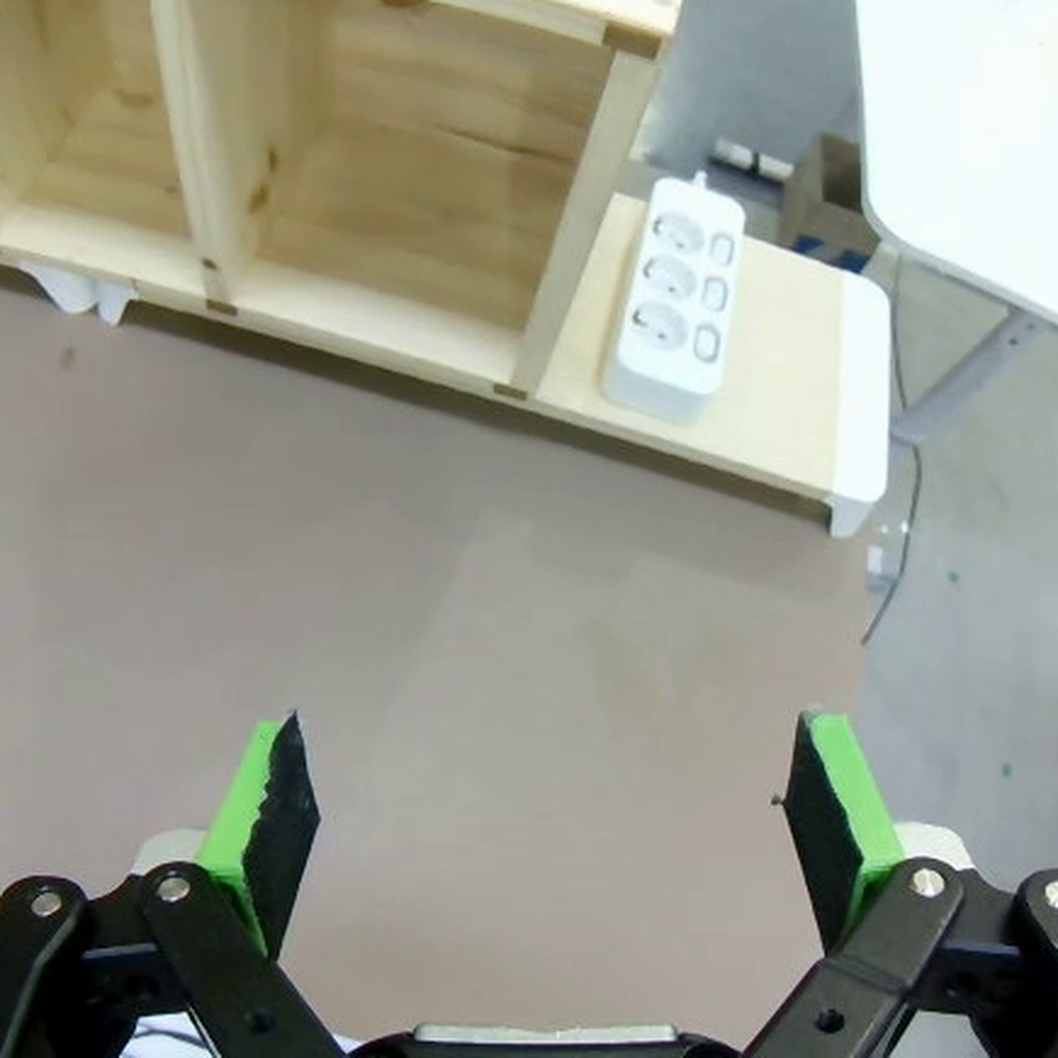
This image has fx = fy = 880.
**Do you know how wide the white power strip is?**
6.9 cm.

